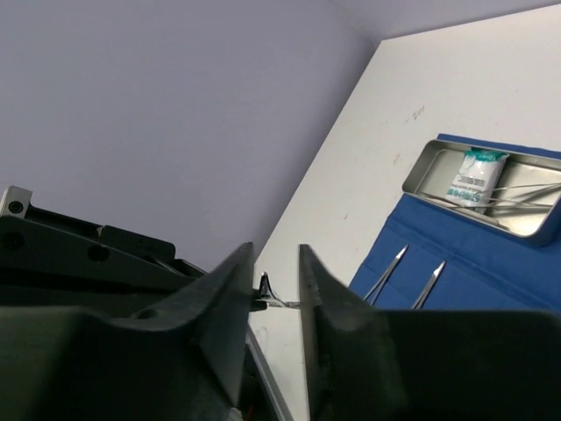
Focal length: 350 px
Operator: Tell me the width of the packet at pixel column 470, row 190 in the real world. Answer in cm.
Robot: About 4.7 cm, judging by the image.
Operator: In the real world, how long is the packet at pixel column 470, row 190? Answer in cm.
Robot: Probably 7.2 cm.
Operator: How far is the packet at pixel column 470, row 190 from where the picture was taken? Answer in cm.
Robot: That's 42.1 cm.
